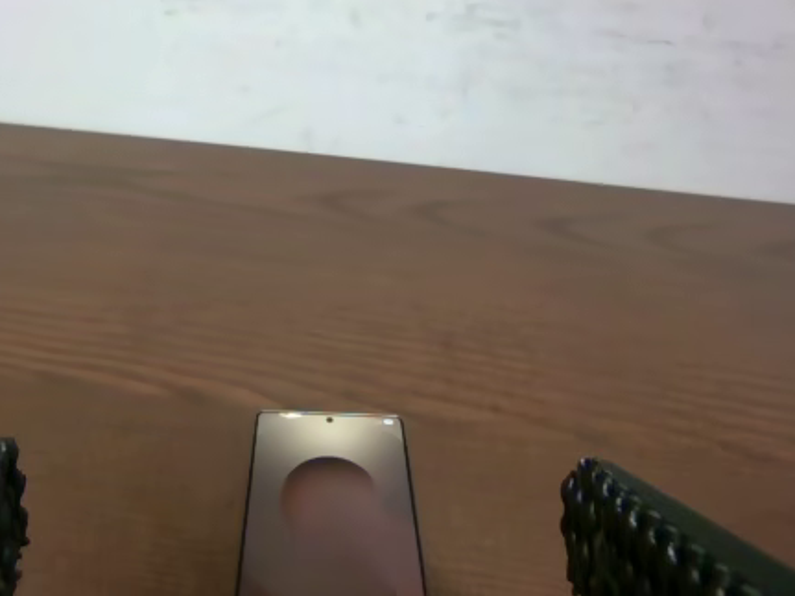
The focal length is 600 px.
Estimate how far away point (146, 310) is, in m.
0.387
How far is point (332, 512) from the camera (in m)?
0.273
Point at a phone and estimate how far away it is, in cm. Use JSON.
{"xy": [331, 556], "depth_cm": 25.6}
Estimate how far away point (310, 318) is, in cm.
39.2
